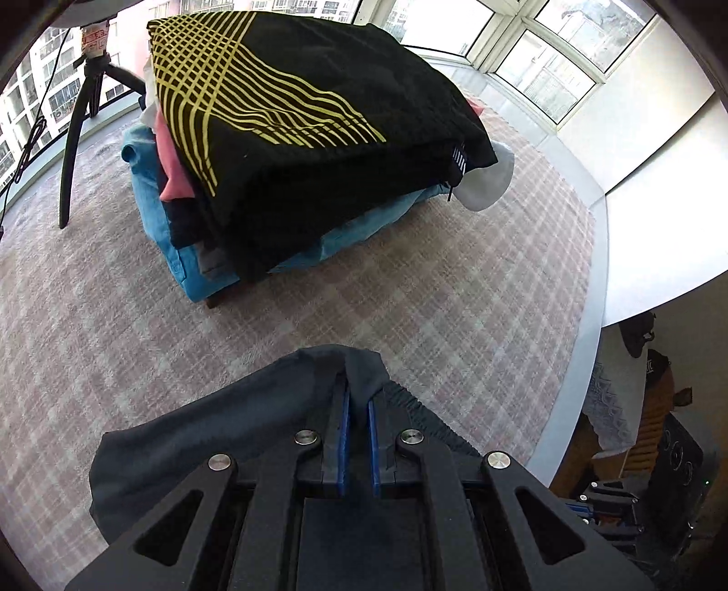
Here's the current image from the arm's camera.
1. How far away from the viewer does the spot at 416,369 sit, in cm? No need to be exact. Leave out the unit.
22
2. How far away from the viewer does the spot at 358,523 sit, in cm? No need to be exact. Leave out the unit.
12
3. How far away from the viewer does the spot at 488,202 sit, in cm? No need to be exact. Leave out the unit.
23
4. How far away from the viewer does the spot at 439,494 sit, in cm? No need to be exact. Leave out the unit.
5
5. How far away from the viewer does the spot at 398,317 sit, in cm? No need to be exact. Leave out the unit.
23
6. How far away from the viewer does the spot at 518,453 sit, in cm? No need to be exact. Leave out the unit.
22
